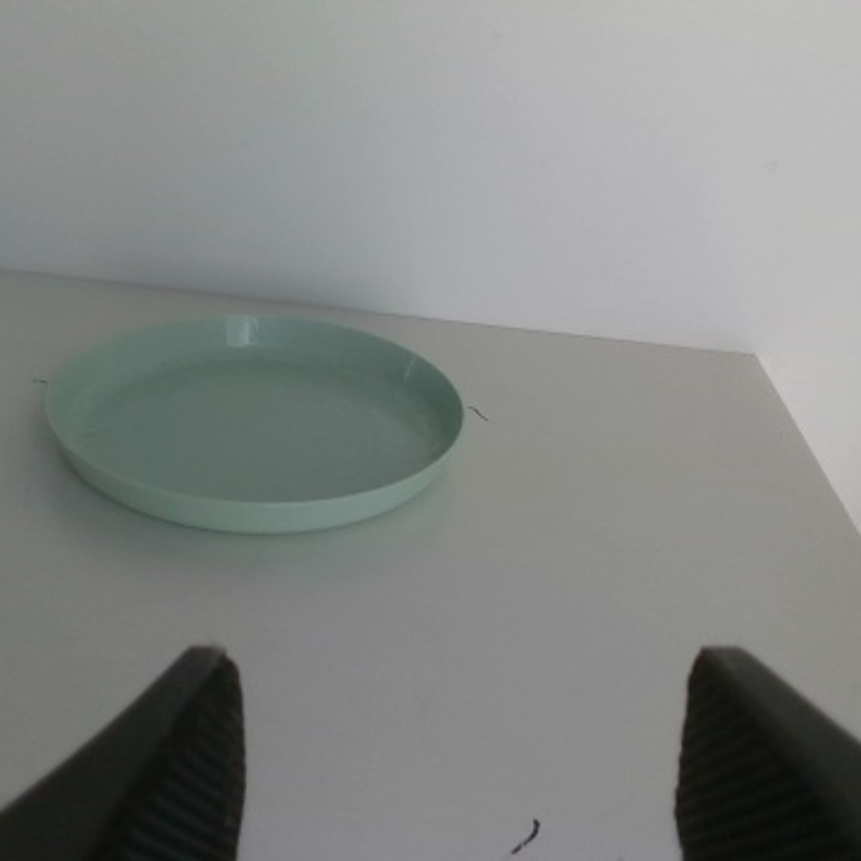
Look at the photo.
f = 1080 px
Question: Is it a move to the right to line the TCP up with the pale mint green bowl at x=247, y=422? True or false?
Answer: False

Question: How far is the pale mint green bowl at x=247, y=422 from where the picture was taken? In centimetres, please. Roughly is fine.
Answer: About 50 cm

